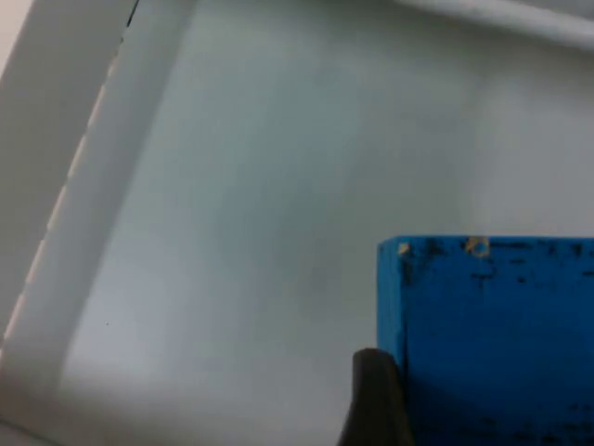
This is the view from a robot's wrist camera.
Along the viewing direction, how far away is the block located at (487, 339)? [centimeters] About 10.4 centimeters.
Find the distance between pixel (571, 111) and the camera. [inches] About 9.1 inches.
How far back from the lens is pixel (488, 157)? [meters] About 0.231 meters.
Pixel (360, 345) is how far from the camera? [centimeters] About 21.9 centimeters.
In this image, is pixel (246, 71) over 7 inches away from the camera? Yes.
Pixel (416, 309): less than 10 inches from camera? Yes.
